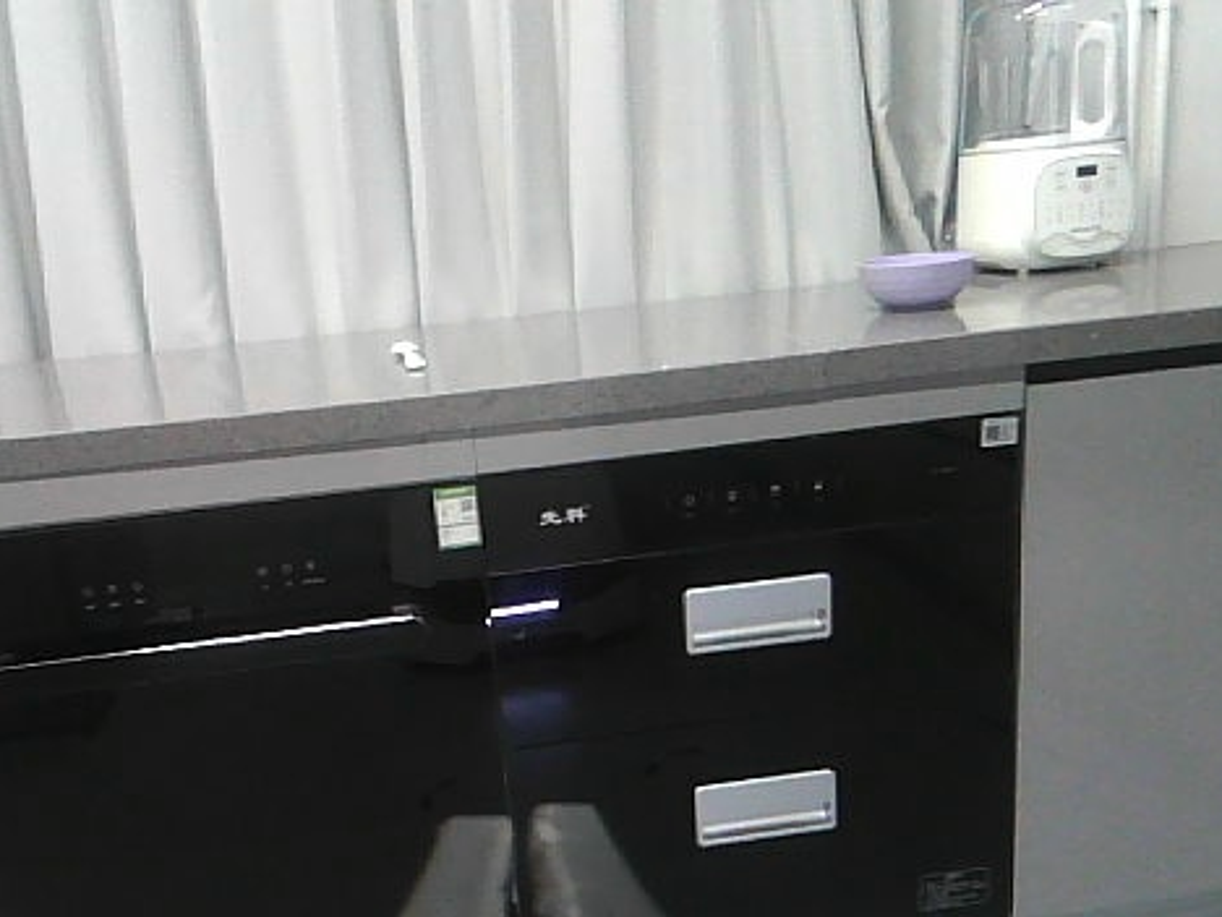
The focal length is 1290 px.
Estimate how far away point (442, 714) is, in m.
1.401
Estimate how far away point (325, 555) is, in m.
1.337
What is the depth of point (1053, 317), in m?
1.393
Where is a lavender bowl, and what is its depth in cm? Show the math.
Pixel: (915, 280)
Endpoints: (865, 285), (972, 278)
Size in pixels = √((972 − 865)² + (285 − 278)²) = 107 px
True size ≈ 12.0 cm
Distance = focal length × true size ÷ size in pixels = 1290 × 12.0 ÷ 107 = 144.7 cm
